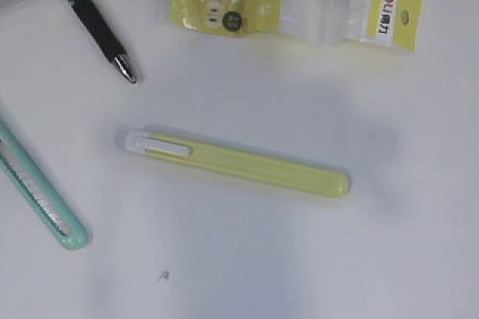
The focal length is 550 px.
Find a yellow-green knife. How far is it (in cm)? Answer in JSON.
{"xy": [190, 153], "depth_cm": 31.4}
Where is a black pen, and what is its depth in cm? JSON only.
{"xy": [103, 32], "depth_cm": 31.7}
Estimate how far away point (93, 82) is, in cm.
32.8
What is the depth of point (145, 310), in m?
0.332
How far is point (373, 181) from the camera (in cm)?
31.9
